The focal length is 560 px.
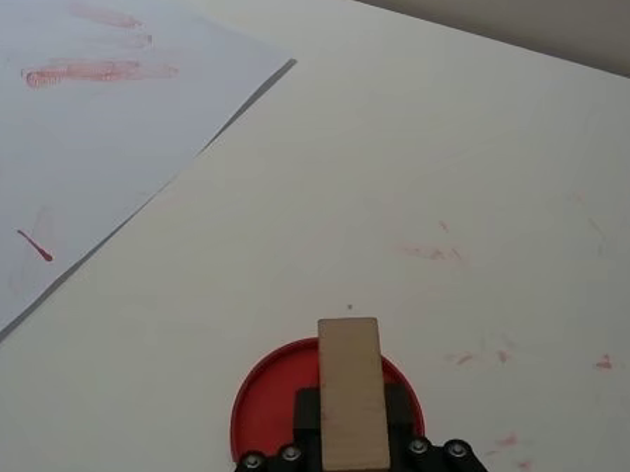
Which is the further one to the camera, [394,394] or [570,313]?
[570,313]

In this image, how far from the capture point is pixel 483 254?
0.247 m

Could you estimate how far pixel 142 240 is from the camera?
0.230 metres

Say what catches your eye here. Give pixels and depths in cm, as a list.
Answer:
- wooden stamp (349,370): 16.2 cm

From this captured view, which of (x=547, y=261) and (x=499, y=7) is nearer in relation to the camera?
(x=547, y=261)

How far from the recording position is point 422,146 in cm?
28.7

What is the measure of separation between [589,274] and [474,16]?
0.622ft

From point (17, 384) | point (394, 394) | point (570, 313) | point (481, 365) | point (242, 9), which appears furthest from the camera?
point (242, 9)

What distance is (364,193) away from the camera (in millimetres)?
263

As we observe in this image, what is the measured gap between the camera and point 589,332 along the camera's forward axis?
22.8 centimetres

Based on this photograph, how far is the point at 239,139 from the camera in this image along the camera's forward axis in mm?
275

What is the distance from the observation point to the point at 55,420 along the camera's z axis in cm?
18.2

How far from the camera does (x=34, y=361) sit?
19.3cm

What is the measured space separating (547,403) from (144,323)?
0.511 ft

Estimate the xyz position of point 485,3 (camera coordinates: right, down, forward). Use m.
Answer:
(0.106, -0.144, 0.343)

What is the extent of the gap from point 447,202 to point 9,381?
0.196 meters

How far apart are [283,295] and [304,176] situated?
6.8 cm

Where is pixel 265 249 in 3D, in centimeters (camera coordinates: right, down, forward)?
(-2.1, 0.6, 23.4)
